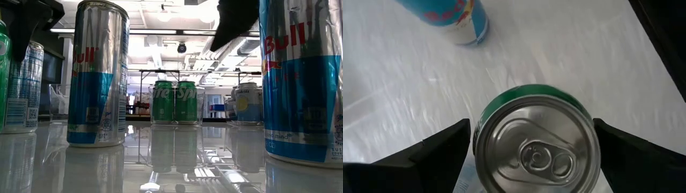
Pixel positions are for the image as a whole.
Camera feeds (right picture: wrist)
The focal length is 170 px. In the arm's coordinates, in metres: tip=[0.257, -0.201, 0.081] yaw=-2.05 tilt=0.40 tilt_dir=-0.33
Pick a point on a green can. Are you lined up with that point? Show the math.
Green can: at (537, 142)
Where the gripper would land: (531, 128)
Error right in the picture ≈ 0.002 m
Error up in the picture ≈ -0.001 m
Picture right, in the arm's axes = (cos(yaw), sin(yaw)) = (cos(-2.05), sin(-2.05)) = (-0.461, -0.887)
Picture up, in the arm's axes = (-sin(yaw), cos(yaw)) = (0.887, -0.461)
Move = error right × picture right + error up × picture up = 0.002 × (-0.461, -0.887) + (-0.001) × (0.887, -0.461) = (-0.002, -0.001) m
New position = tip + move = (0.257, -0.201) + (-0.002, -0.001) = (0.255, -0.202) m
Distance to move = √((-0.002)² + (-0.001)²) = 0.002 m
Lined up (within 0.02 m)? 0.002 < 0.02, so yes
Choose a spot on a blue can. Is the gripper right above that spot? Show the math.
Blue can: at (450, 19)
Where the gripper would land: (531, 128)
Error right in the picture ≈ -0.060 m
Error up in the picture ≈ 0.081 m
Picture right, in the arm's axes = (cos(yaw), sin(yaw)) = (cos(-2.05), sin(-2.05)) = (-0.461, -0.887)
Picture up, in the arm's axes = (-sin(yaw), cos(yaw)) = (0.887, -0.461)
Move = error right × picture right + error up × picture up = -0.060 × (-0.461, -0.887) + 0.081 × (0.887, -0.461) = (0.100, 0.016) m
New position = tip + move = (0.257, -0.201) + (0.100, 0.016) = (0.357, -0.185) m
Distance to move = √(0.100² + 0.016²) = 0.101 m
Lined up (within 0.02 m)? 0.101 ≥ 0.02, so no
